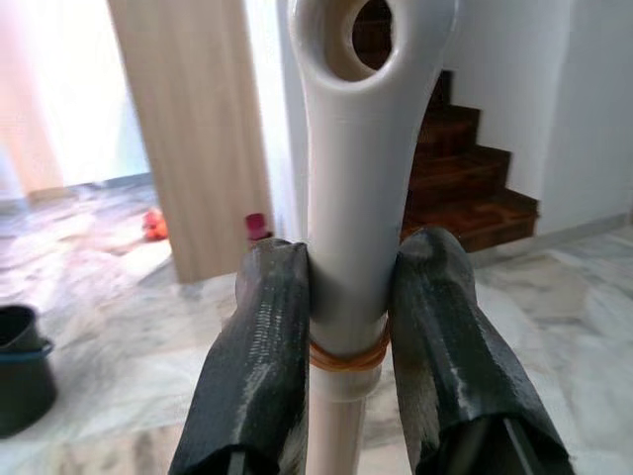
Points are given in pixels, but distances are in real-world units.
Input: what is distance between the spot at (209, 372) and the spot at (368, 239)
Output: about 3.9 centimeters
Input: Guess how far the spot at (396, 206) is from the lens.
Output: about 8.2 centimeters
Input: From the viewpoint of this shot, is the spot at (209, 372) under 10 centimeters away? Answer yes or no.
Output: yes
